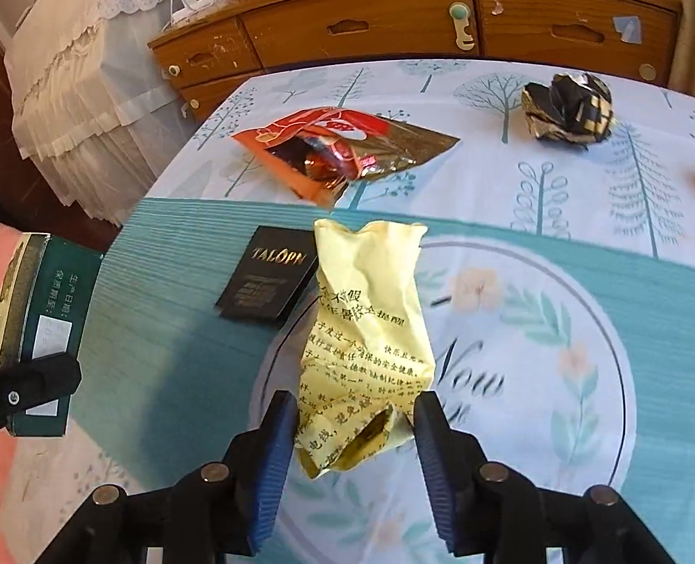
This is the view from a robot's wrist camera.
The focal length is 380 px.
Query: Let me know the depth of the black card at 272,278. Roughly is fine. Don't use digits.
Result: twenty-four centimetres
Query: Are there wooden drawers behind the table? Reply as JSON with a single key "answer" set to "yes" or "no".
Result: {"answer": "yes"}
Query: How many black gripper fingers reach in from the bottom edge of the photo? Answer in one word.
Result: Two
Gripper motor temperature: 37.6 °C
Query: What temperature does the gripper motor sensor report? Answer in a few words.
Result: 37.6 °C
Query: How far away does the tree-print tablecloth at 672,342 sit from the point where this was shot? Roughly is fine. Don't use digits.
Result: fourteen centimetres
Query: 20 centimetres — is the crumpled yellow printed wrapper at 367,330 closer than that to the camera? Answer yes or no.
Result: yes
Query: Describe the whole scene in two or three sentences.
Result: A black gripper reaches over a table covered with a teal and white cloth printed with trees and flowers. A crumpled yellow wrapper with printed text lies between its fingers, with a flat black item, a red and gold bag and a crumpled black and gold wrapper further back. Wooden drawers stand behind the table, and part of a dark green box shows at the left edge.
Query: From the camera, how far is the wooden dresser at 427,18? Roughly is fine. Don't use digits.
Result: fifty-one centimetres
